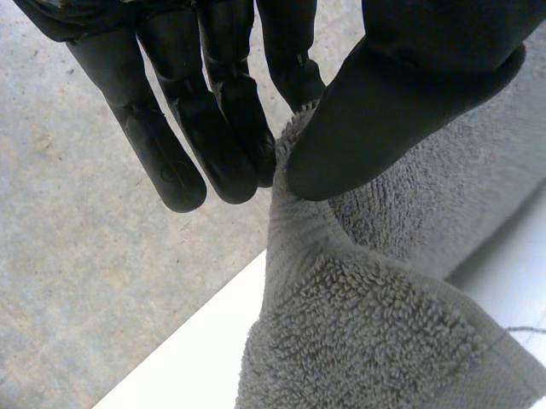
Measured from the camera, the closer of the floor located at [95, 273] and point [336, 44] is the floor located at [95, 273].
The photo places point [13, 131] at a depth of 22 inches.
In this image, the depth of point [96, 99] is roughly 24 inches.
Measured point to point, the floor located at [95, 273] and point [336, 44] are 28 inches apart.
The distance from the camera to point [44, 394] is 22 inches.
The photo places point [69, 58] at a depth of 24 inches.
